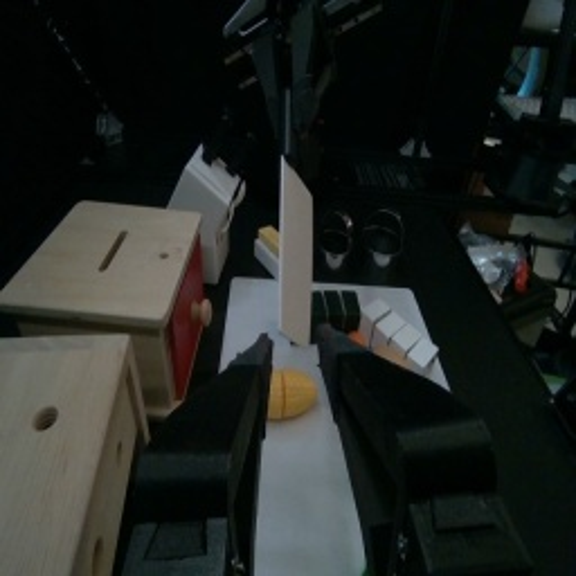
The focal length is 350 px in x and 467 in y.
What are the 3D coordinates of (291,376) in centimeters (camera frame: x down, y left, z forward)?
(6.5, -0.4, 35.5)

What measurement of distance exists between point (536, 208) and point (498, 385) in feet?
1.203

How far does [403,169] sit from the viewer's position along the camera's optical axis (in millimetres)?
724

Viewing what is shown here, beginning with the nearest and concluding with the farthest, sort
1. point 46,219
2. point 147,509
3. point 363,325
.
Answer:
1. point 147,509
2. point 363,325
3. point 46,219

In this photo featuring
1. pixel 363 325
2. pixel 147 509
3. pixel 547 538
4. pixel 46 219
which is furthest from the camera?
pixel 46 219

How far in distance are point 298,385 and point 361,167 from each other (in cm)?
48.6

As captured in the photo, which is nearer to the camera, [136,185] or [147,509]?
[147,509]

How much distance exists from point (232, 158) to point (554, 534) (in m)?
0.465

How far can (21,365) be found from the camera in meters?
0.236

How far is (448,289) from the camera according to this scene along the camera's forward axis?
1.681 feet

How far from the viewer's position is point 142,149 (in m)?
0.788

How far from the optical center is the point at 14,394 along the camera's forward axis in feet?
0.726

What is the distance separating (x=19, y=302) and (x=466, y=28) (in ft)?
2.395

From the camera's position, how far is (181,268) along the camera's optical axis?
358 millimetres

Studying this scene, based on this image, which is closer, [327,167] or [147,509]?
[147,509]

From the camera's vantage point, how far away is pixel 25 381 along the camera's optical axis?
0.749ft

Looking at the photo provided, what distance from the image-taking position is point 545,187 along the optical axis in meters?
0.614

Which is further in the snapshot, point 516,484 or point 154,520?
point 516,484

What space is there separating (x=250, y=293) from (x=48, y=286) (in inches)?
9.53

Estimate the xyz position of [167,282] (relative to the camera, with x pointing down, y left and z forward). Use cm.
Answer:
(-0.6, 11.7, 34.3)

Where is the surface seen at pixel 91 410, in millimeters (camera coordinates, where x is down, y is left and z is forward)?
(57, 124, 220)

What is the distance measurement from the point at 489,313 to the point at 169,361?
0.419m

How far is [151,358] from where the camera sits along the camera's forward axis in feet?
1.113
